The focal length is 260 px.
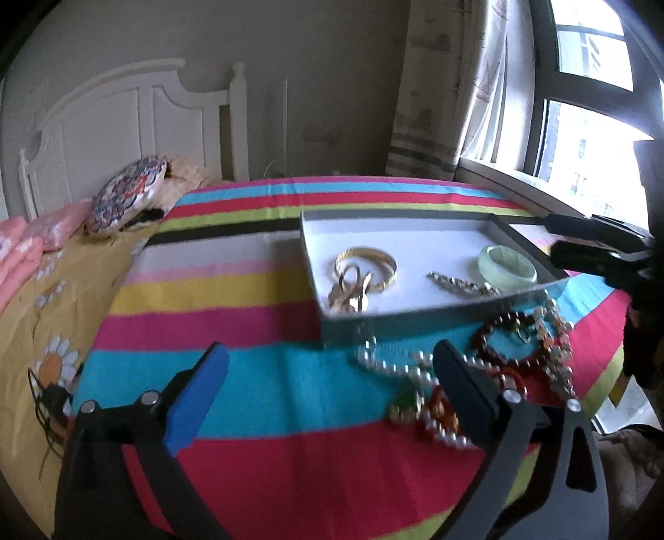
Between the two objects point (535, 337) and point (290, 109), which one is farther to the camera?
point (290, 109)

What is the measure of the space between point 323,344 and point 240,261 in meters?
0.141

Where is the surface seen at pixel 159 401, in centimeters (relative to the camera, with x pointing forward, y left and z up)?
(6.3, 5.6, -4.2)

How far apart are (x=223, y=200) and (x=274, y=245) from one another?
0.656 feet

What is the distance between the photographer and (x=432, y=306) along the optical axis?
162 millimetres

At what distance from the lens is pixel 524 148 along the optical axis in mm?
759

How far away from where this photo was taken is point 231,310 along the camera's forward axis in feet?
0.646

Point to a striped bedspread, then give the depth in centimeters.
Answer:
(257, 366), 15.6 centimeters

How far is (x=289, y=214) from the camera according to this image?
36.0cm

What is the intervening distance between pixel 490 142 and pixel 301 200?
806 mm

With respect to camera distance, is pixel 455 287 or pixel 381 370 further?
pixel 455 287

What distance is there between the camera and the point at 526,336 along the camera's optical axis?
174mm

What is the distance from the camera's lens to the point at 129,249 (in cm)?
58.5

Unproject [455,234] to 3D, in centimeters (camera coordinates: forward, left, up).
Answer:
(32.3, -17.2, 5.3)

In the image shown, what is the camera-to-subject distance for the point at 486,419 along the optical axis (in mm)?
60

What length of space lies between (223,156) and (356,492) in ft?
3.909

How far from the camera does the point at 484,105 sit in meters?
0.600

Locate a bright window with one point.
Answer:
(589, 137)

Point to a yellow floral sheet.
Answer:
[37,308]

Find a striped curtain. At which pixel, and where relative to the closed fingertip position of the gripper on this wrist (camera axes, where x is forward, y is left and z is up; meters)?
(432,100), offset (0.630, -0.389, 0.697)

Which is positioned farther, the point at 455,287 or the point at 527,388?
the point at 455,287

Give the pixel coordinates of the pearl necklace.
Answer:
(397, 369)
